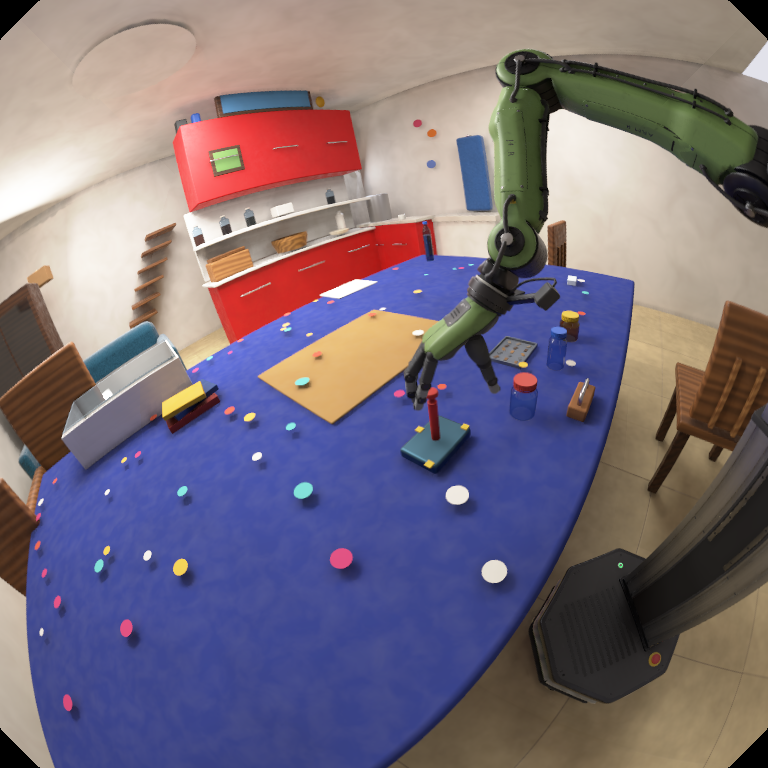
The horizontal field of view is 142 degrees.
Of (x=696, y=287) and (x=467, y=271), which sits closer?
(x=467, y=271)

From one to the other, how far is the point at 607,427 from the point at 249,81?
375.7 centimetres

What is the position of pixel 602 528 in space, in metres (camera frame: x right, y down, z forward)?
(0.958, 0.634, 1.024)

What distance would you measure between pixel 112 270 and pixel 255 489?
4.456 m

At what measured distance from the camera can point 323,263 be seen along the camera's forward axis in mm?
3509

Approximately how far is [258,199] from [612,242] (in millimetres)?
4068

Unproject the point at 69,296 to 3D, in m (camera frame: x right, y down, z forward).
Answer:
(-4.209, -1.171, 2.505)

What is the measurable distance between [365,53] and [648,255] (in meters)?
3.561

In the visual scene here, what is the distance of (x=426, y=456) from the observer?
62.8 cm

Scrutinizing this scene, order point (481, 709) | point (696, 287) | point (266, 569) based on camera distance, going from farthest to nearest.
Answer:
point (696, 287) > point (481, 709) > point (266, 569)

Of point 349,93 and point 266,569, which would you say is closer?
point 266,569

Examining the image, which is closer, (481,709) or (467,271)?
(481,709)

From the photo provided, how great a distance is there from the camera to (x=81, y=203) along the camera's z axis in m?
2.189

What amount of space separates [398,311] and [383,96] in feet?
13.701

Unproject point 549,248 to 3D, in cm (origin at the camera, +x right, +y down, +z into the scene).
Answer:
(116.1, -95.1, 182.6)

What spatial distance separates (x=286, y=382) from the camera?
3.364ft

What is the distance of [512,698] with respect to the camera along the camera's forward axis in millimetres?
586

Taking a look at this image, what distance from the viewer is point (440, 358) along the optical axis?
39.0 cm

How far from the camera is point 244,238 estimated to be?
10.039 ft

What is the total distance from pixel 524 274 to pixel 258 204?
3707mm

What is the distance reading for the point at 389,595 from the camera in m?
0.422

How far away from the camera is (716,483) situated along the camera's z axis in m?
0.340

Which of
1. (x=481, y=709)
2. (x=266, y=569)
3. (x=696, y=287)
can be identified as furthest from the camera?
(x=696, y=287)
